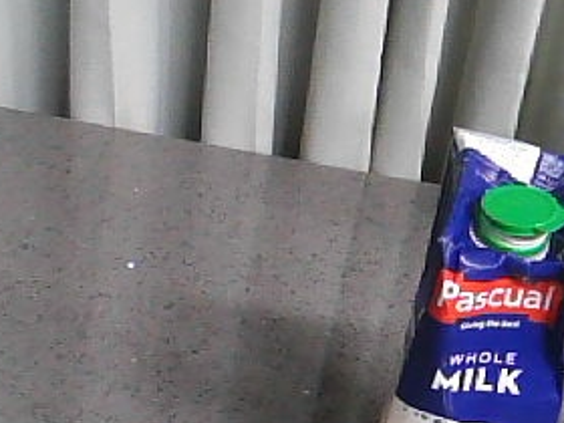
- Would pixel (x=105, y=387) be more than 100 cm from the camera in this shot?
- no
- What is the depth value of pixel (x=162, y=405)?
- 54.3 cm
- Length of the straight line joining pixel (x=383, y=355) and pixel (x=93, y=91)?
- 35.5 cm
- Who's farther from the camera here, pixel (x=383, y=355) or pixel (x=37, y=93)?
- pixel (x=37, y=93)
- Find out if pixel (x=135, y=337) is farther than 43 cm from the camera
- yes
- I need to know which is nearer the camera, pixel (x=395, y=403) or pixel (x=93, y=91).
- pixel (x=395, y=403)
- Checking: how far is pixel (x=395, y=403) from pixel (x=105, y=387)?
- 20.9 cm
